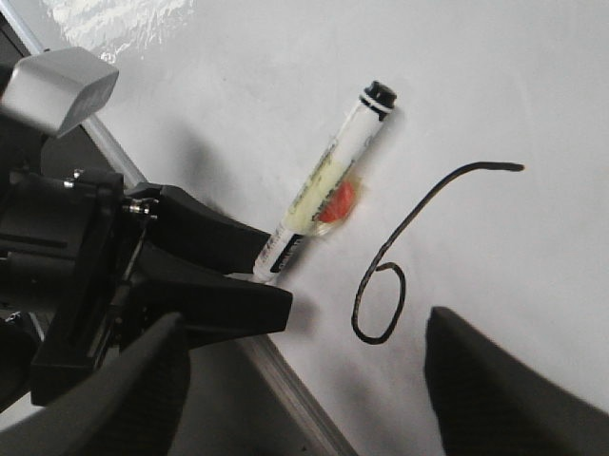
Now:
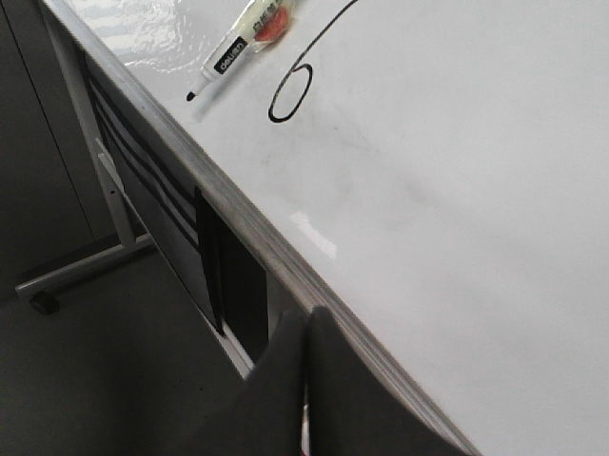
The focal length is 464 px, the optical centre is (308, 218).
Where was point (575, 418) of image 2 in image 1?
out of view
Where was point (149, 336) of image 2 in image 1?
hidden
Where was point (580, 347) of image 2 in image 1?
out of view
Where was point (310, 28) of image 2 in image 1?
[389, 206]
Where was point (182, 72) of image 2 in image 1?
hidden
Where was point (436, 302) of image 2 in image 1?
out of view
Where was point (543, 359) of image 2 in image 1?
out of view
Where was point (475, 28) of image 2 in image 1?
out of view
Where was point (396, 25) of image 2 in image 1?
[527, 231]
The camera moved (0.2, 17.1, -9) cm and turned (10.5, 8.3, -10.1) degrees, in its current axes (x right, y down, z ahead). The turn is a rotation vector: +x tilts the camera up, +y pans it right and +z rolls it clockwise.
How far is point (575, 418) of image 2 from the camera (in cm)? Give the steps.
In image 1: out of view, so can't triangulate
Depth by eye ≈ 18.8 cm
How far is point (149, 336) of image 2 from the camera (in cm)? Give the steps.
In image 1: hidden, so can't triangulate
Depth by eye ≈ 114.6 cm
